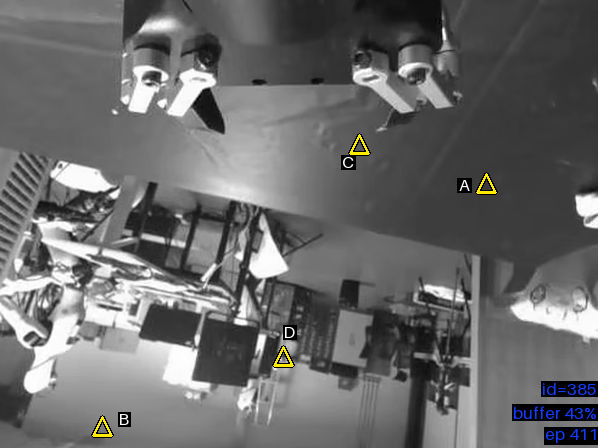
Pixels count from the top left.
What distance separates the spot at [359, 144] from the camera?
15.8 in

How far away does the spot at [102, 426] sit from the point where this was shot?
262.2 in

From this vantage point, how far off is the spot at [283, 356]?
284.0 in

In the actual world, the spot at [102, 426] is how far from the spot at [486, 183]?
308.7 in

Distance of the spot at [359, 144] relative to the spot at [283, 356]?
285.2 in

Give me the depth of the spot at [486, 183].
16.6 in

